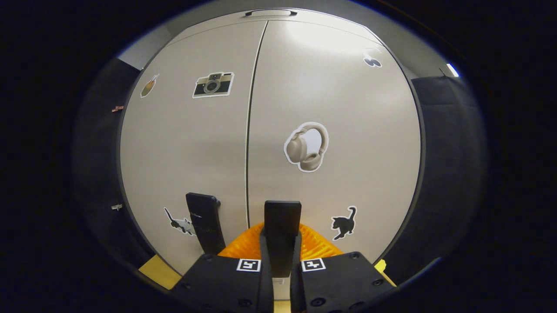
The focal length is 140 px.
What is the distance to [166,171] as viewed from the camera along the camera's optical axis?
12.5 centimetres

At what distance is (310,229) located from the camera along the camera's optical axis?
0.117m

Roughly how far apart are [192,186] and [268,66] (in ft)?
0.558

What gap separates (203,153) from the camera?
0.413ft

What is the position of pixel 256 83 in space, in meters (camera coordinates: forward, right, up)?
(0.122, -0.023, 0.088)

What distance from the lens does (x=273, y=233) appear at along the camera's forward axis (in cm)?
10.1

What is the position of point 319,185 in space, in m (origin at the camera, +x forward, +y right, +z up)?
(0.130, 0.039, -0.028)

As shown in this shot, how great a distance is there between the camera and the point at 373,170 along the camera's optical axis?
0.426ft

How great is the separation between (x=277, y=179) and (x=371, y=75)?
19.2 cm

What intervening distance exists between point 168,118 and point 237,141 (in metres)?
0.099

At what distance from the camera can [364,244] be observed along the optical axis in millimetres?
140

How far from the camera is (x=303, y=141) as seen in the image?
127mm

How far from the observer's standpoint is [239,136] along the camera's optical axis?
12.6cm

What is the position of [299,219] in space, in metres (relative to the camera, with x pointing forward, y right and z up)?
(0.102, 0.016, -0.054)

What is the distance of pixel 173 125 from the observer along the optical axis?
0.121 metres

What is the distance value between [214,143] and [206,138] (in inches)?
0.47

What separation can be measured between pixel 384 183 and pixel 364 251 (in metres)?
0.133

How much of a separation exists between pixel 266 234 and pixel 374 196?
130 millimetres
